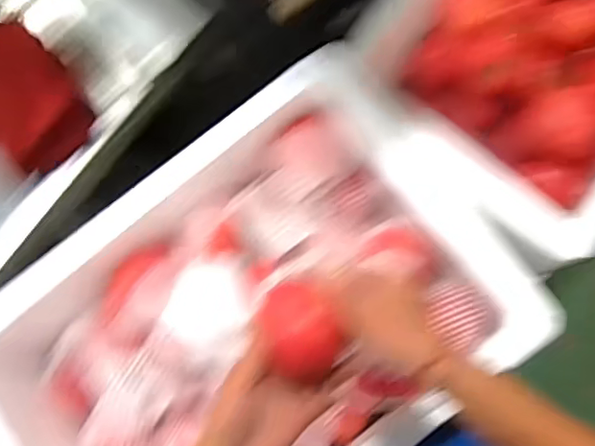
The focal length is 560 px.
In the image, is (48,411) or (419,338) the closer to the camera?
(419,338)

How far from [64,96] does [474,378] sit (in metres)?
0.477

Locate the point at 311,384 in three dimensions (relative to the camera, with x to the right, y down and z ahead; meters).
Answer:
(0.011, 0.123, 0.415)

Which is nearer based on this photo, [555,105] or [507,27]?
[555,105]

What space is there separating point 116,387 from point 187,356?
0.258ft

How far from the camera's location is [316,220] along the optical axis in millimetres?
606

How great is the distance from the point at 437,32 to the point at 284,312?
19.65 inches

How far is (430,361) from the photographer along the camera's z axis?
0.361 metres

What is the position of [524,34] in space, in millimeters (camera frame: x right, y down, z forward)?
(294, -242, 719)

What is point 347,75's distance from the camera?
0.605 metres

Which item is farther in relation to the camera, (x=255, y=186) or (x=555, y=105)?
(x=555, y=105)

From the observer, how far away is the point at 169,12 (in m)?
0.644

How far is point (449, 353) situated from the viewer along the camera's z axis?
0.358 metres

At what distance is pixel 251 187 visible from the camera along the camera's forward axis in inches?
23.23

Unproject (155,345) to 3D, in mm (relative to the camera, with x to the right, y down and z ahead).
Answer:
(-146, 129, 586)

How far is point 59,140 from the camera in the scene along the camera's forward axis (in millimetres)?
618

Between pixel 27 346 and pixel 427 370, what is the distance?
1.418 feet

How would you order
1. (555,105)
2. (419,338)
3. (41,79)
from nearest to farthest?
(419,338)
(41,79)
(555,105)

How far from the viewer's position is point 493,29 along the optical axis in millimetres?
727

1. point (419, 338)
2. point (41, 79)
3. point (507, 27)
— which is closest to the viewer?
point (419, 338)

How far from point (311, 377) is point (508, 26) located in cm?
55.2

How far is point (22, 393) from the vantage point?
23.41 inches

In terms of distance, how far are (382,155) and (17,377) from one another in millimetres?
442
